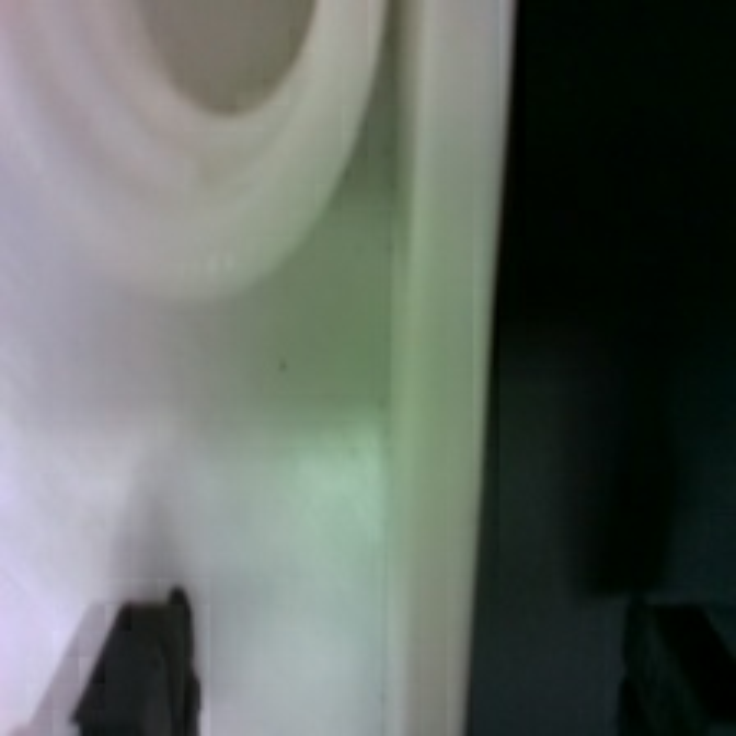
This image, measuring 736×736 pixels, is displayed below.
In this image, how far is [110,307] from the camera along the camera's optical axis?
0.084 m

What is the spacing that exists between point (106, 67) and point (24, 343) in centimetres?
3.0

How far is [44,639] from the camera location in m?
0.098

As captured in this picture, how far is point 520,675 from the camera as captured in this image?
0.296ft

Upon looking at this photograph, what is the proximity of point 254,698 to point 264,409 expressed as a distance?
36 millimetres

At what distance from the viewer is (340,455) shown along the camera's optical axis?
91 millimetres

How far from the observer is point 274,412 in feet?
0.293

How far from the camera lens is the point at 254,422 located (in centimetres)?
9.0

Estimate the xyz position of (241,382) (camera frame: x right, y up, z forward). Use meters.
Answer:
(-0.022, -0.002, 0.088)

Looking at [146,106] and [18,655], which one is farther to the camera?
[18,655]

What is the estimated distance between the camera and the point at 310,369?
0.288 feet

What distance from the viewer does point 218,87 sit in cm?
7.7

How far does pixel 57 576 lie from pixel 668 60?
0.115m

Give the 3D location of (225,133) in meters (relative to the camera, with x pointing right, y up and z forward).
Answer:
(-0.022, 0.019, 0.078)

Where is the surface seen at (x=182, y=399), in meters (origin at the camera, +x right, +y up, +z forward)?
(-0.032, -0.004, 0.088)

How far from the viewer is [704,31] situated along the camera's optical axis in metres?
0.080

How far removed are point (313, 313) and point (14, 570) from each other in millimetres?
62
